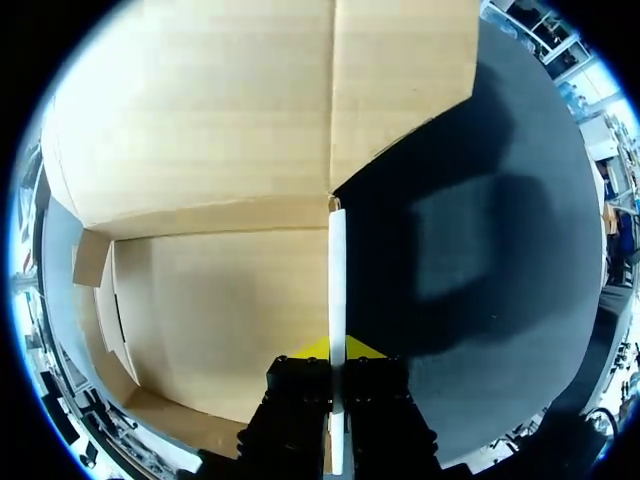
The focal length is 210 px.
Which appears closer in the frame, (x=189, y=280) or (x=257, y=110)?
(x=257, y=110)

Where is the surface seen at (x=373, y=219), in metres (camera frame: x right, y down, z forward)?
(0.020, -0.019, 0.109)

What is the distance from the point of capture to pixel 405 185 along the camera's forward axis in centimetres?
10.9

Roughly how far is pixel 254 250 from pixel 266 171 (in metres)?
0.044

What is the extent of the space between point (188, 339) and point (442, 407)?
0.197 m

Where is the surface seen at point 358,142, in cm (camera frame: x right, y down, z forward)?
(1.2, -6.0, 9.9)

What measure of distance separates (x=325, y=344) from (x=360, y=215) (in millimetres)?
67

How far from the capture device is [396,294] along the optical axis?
4.32 inches

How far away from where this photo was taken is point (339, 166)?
10.1 centimetres

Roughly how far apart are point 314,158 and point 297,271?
61 millimetres

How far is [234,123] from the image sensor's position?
0.093 metres

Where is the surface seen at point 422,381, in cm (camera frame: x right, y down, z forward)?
(5.7, 8.2, 11.2)

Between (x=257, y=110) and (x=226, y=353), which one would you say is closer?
(x=257, y=110)

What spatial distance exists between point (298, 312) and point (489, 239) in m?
0.129

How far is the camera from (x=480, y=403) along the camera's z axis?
0.375ft

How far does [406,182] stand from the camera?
0.357 ft

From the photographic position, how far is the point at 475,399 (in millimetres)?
114

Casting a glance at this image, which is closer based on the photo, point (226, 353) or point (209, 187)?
point (209, 187)

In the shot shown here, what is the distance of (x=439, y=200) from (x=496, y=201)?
0.050 meters

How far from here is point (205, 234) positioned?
11.3cm

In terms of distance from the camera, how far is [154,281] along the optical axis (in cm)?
11.9
